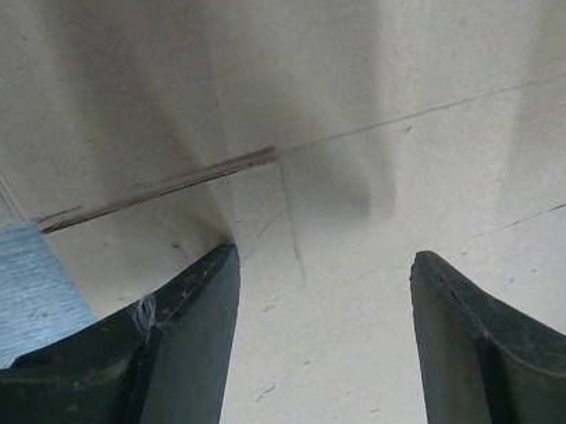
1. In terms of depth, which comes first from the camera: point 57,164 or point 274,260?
point 57,164
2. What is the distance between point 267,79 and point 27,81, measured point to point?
0.047 m
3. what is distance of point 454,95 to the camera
0.138 m
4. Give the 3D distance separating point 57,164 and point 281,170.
0.051 m
